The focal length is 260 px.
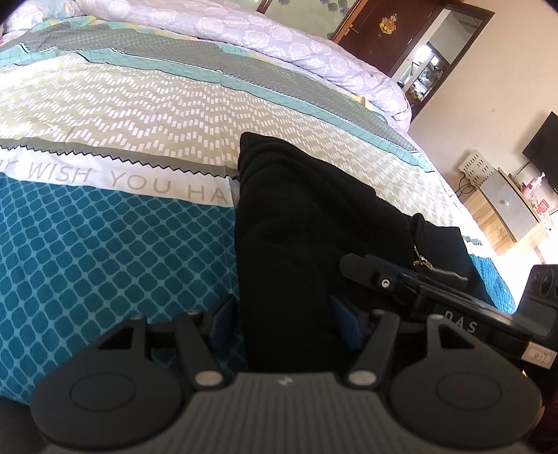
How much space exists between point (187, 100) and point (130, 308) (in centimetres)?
30.5

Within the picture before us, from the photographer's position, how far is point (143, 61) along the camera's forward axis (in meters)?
0.343

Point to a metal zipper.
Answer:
[423, 262]

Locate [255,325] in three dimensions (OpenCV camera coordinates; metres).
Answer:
(-0.015, 0.042, 0.126)

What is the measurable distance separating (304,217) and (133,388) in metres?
0.140

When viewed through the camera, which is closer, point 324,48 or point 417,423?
point 417,423

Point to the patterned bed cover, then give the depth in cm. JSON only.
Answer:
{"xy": [104, 227], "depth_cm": 14.3}

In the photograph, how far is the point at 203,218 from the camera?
192mm

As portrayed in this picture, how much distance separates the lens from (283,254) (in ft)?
0.472

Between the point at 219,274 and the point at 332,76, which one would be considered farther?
the point at 332,76

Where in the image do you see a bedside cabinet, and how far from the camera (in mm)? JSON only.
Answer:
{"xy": [505, 209], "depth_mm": 943}

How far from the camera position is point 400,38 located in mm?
1983

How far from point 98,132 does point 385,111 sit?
122.8cm

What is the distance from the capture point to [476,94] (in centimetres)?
142.1

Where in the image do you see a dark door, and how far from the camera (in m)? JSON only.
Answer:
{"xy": [383, 31], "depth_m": 1.897}

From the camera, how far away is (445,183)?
78.1cm

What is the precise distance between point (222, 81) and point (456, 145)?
1.943 m

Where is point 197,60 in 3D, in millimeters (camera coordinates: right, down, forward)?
(-191, -393, 445)

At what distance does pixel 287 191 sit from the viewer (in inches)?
6.83

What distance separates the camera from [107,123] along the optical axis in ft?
0.681

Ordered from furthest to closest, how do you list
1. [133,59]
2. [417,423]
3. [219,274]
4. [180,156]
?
[133,59]
[180,156]
[219,274]
[417,423]
